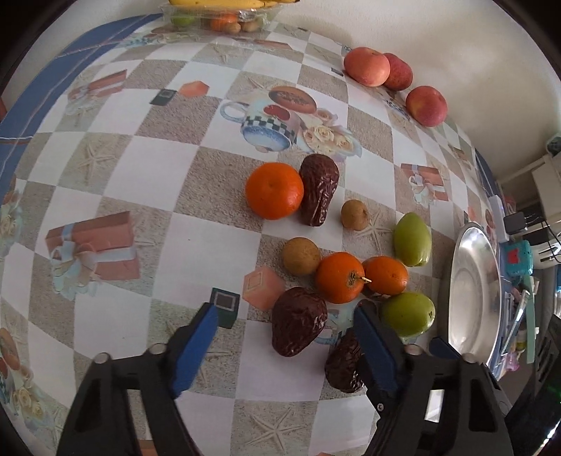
### Tell me how far into the scene the spot at pixel (284, 69) sits, measured from the camera. (Unit: inches) Digits only.
7.9

### The date @ (298, 321) to the spot at pixel (186, 292), how far? (Unit: inches) Digits only.
3.0

### The spot at pixel (290, 253) is how far from the spot at pixel (284, 69)? (Unit: inches) Digits only.
9.1

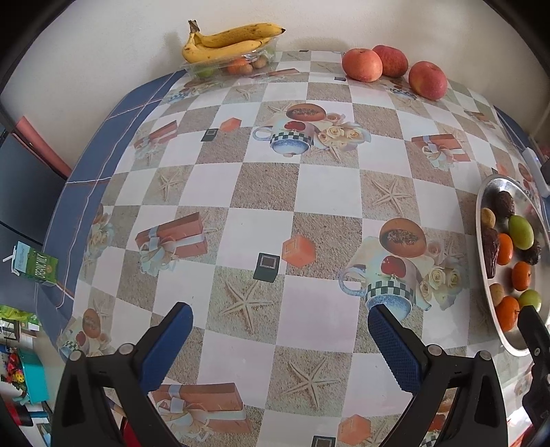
### Tell me how far into the scene the checked tablecloth @ (275, 192) sits, measured from the camera. (Unit: inches) Digits only.
8.4

### The checked tablecloth @ (275, 192) to the spot at pixel (452, 258), how far? (Unit: inches) Digits only.
8.1

### The spot at pixel (319, 251) is how far from the spot at pixel (167, 343)? (Unit: inches) Digits only.
5.7

